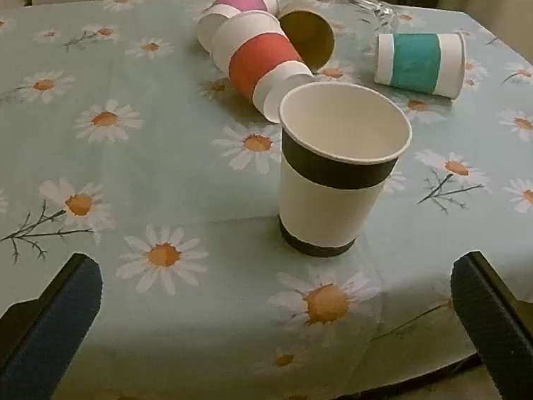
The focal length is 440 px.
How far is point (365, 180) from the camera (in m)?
0.223
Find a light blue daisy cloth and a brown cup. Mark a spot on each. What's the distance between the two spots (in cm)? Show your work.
Light blue daisy cloth: at (64, 144), depth ≈ 32.6 cm
Brown cup: at (309, 30), depth ≈ 44.5 cm
Difference across the image ≈ 23.5 cm
Depth difference = 44.5 - 32.6 = 11.9 cm
Distance = sqrt(difference across the image^2 + depth difference^2) = sqrt(23.5^2 + 11.9^2) = 26.3 cm
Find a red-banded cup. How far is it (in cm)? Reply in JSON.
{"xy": [263, 69], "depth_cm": 36.1}
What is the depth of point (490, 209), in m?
0.322
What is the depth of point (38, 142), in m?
0.323
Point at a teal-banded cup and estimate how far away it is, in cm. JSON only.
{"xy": [419, 64], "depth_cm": 42.5}
